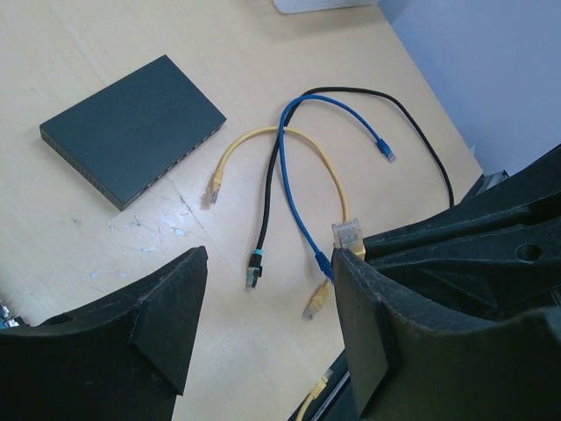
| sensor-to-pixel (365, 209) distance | 51 centimeters |
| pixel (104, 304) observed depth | 8 centimeters |
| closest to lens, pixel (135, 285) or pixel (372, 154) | pixel (135, 285) |
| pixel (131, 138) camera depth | 34 centimeters |
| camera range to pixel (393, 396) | 7 centimeters |
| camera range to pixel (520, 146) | 70 centimeters |
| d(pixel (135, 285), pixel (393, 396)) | 7 centimeters |
